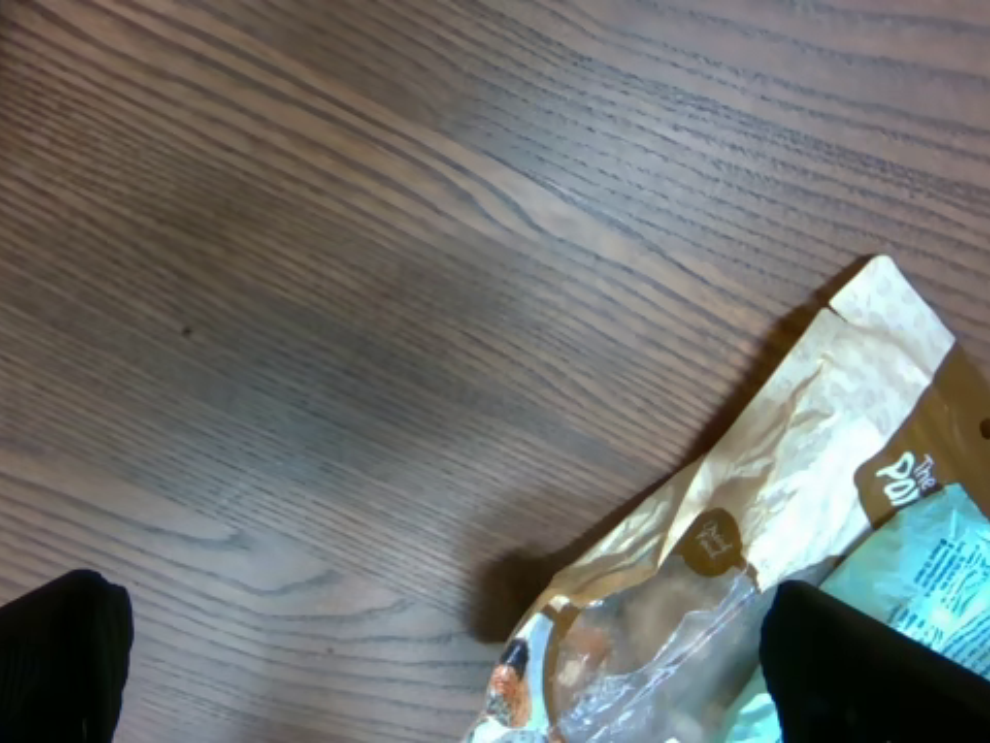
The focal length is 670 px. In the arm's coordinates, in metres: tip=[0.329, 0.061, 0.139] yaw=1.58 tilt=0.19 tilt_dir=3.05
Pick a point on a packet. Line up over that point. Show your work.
Packet: pixel (875, 422)
Spot straight below the gripper: (427, 360)
Error right in the image ≈ 0.148 m
Error up in the image ≈ -0.013 m
Image right, in the arm's axes = (cos(yaw), sin(yaw)) = (cos(1.58), sin(1.58)) = (-0.009, 1.000)
Image up, in the arm's axes = (-sin(yaw), cos(yaw)) = (-1.000, -0.009)
Move = error right * image right + error up * image up = 0.148 * (-0.009, 1.000) + (-0.013) * (-1.000, -0.009) = (0.012, 0.148) m
Target = tip + move = (0.329, 0.061) + (0.012, 0.148) = (0.341, 0.209) m
Length of the move = sqrt(0.012^2 + 0.148^2) = 0.148 m
Already lined up (within 0.02 m)? 0.148 >= 0.02, so no
